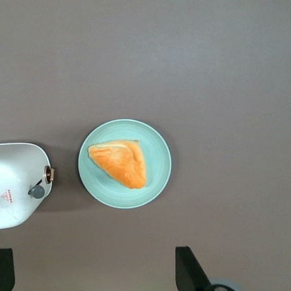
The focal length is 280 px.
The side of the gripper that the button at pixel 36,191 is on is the left.
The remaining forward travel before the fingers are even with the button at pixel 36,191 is 32 cm.
